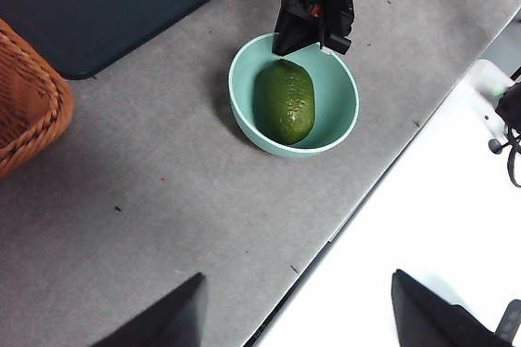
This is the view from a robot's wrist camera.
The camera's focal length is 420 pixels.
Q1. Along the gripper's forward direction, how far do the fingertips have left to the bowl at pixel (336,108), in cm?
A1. Still 30.5 cm.

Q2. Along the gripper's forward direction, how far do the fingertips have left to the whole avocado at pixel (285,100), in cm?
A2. Still 26.8 cm.

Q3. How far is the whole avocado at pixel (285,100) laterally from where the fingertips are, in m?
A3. Best guess: 0.015 m left.

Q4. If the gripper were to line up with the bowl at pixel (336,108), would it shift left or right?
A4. Right, no doubt.

